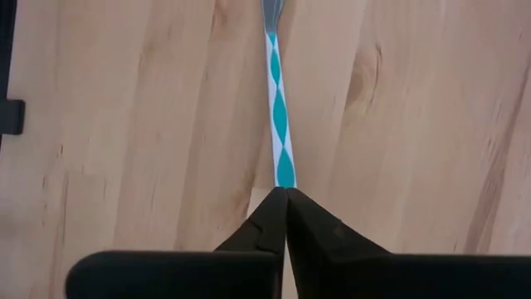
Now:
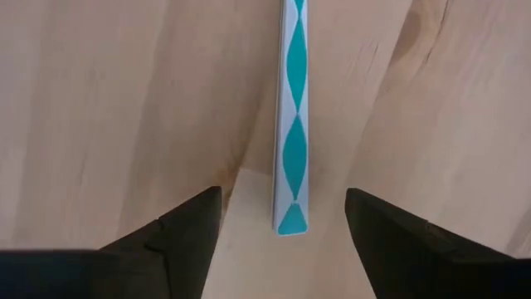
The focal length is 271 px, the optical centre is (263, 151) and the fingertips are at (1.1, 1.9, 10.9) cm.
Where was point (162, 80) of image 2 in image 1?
[199, 134]
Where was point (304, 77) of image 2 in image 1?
[285, 123]
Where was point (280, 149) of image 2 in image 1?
[274, 170]
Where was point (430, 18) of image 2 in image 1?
[368, 75]
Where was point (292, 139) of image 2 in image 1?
[282, 164]
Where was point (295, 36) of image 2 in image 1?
[276, 99]
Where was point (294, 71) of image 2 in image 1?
[278, 121]
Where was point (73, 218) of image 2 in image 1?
[148, 228]
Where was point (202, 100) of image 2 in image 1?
[223, 146]
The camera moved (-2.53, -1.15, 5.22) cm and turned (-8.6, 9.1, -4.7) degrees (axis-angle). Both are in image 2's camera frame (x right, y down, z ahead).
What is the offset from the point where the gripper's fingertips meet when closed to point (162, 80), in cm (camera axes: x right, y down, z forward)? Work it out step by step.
Same point in image 1: (199, 134)
Lens distortion: small
With the camera's turn undone = (199, 134) rotated by (8.6, -9.1, 4.7) degrees = (153, 83)
Disparity in x = 153 − 162 = -9 px, too small to triangulate
Depth by eye ≈ 11.0 cm
Right of the camera = (x − centre x) × depth / focal length = (162 − 263) × 11.0 / 271 = -4.1 cm
Down from the camera = (y − centre y) × depth / focal length = (80 − 151) × 11.0 / 271 = -2.9 cm
Offset = (right, down, depth) − fingertips = (-4.1, -2.9, 11.0) − (1.1, 1.9, 10.9) = (-5.2, -4.8, 0.1) cm
Is that point where the fingertips would close? no
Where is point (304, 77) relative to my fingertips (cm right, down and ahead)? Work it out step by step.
Same point in image 1: (285, 123)
Lens distortion: small
With the camera's turn undone = (285, 123) rotated by (8.6, -9.1, 4.7) degrees = (246, 81)
Disparity in x = 246 − 304 = -58 px
Pixels from centre = 246 − 263 = -17 px
Depth = (focal length × move right − pixels from centre × move ahead) / disparity = (271 × (-2.53) − (-17) × 5.22) / (-58) = (-685.63 − (-88.74)) / (-58) = -596.89 / (-58) = 10.3 cm
Right of the camera = (x − centre x) × depth / focal length = (304 − 263) × 10.3 / 271 = 1.6 cm
Down from the camera = (y − centre y) × depth / focal length = (77 − 151) × 10.3 / 271 = -2.8 cm
Offset = (right, down, depth) − fingertips = (1.6, -2.8, 10.3) − (1.1, 1.9, 10.9) = (0.5, -4.7, -0.6) cm
Is that point where the fingertips would close? no
